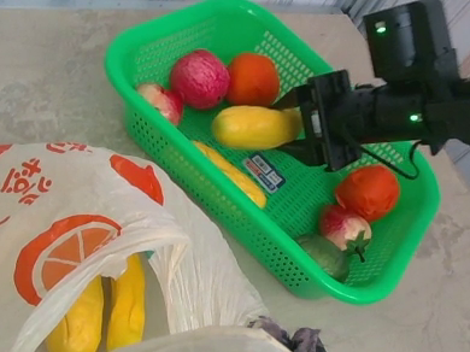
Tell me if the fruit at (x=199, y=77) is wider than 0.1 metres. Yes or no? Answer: no
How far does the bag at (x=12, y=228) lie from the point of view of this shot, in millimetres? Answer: 259 millimetres
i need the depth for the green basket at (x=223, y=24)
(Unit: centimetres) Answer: 59.9 centimetres
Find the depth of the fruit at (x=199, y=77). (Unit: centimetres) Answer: 54.2 centimetres
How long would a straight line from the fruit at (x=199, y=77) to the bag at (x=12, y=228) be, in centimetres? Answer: 32.5 centimetres
